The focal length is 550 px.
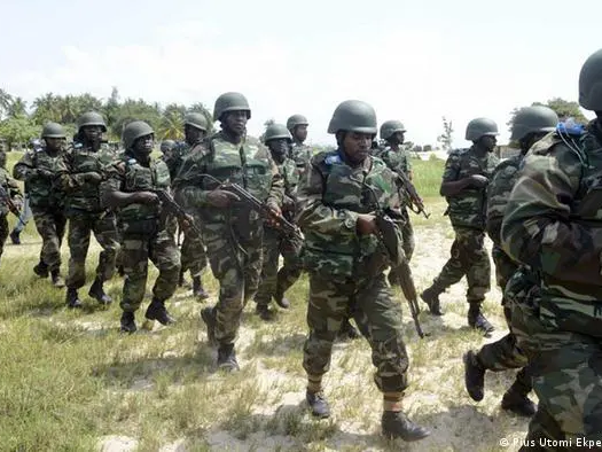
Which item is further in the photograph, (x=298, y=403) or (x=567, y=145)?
(x=298, y=403)

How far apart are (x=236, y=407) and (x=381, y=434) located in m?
1.01

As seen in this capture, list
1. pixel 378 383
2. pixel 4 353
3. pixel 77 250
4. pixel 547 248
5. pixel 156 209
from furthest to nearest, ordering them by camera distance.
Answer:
pixel 77 250
pixel 156 209
pixel 4 353
pixel 378 383
pixel 547 248

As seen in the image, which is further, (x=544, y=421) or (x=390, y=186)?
(x=390, y=186)

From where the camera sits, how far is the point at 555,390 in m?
2.25

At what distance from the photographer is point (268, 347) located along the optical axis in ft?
17.6

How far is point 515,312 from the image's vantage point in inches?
105

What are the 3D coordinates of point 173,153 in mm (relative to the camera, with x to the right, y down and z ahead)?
(-1923, -1101, 8403)

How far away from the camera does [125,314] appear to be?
228 inches

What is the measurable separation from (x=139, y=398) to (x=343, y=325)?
7.25 ft

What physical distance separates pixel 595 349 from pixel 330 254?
5.61ft

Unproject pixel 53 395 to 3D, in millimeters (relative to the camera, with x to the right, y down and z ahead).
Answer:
(-1716, 1172, 3867)

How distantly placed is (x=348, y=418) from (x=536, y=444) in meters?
1.63

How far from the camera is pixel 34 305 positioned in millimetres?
6757

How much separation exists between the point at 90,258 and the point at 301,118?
438cm

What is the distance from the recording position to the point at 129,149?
18.6 feet

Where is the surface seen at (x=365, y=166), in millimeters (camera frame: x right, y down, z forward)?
(432, -397, 3716)

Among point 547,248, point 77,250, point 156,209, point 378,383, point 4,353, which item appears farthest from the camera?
point 77,250

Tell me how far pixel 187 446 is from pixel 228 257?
168 cm

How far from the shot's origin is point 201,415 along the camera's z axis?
3774mm

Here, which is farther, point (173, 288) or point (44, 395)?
point (173, 288)

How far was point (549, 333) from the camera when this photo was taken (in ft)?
7.76

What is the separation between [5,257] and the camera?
32.2 feet
